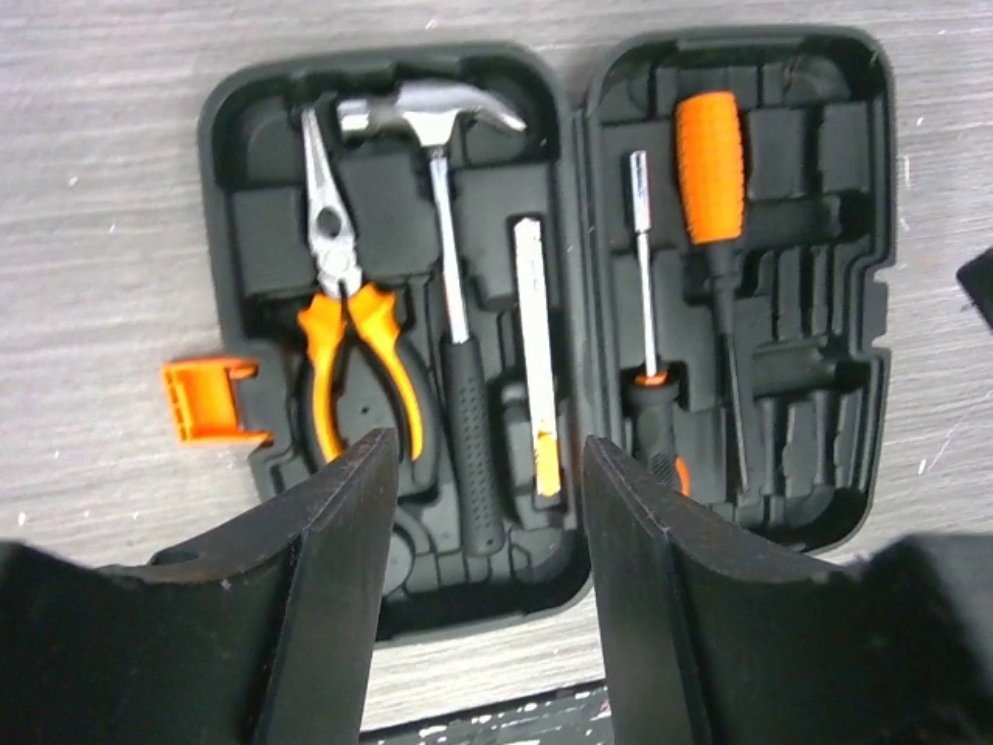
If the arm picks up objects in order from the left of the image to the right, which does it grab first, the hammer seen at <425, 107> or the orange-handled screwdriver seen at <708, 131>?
the hammer
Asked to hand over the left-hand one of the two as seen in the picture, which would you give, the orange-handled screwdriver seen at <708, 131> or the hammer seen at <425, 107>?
the hammer
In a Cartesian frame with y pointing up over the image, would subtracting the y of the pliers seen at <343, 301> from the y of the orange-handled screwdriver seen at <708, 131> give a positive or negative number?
positive
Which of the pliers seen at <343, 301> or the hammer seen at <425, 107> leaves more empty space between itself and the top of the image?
the pliers
